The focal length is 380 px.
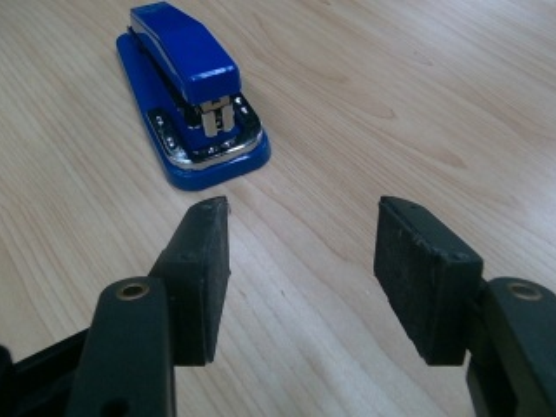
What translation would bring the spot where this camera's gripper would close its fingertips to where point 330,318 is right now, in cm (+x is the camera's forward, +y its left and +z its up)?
(5.0, -1.5, -4.1)

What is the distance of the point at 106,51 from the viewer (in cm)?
25.5

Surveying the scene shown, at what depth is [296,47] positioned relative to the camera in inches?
10.52

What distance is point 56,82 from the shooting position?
235 millimetres

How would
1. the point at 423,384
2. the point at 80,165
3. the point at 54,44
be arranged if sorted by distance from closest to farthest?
1. the point at 423,384
2. the point at 80,165
3. the point at 54,44

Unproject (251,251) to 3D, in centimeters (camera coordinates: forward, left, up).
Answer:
(17.8, 1.3, -2.0)

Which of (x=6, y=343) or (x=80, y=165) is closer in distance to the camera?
(x=6, y=343)

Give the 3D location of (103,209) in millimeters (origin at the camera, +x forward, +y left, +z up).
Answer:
(186, 87, 0)

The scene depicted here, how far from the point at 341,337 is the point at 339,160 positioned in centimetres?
9.7

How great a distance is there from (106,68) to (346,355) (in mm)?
226

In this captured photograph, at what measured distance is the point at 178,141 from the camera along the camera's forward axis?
192 mm

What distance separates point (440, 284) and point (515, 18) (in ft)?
1.076

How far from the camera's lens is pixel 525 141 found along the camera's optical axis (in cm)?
22.7

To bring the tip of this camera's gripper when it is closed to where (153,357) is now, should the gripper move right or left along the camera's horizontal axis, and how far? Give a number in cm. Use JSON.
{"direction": "left", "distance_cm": 2.5}

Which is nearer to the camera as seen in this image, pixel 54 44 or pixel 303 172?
pixel 303 172

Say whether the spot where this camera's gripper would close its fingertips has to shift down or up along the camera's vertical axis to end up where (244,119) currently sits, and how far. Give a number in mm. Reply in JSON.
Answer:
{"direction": "up", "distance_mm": 54}

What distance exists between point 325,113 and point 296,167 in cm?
4.8

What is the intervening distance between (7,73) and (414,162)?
0.846ft

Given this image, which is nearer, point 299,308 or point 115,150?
point 299,308

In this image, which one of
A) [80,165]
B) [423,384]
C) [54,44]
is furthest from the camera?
[54,44]

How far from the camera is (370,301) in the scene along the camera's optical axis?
16.7 centimetres

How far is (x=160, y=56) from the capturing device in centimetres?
17.4

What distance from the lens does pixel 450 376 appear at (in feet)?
0.497

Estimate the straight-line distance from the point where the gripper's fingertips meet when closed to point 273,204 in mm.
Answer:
81

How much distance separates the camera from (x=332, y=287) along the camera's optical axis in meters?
0.170

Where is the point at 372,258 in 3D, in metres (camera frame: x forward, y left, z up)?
(0.179, -0.045, -0.023)

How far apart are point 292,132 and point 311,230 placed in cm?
6.6
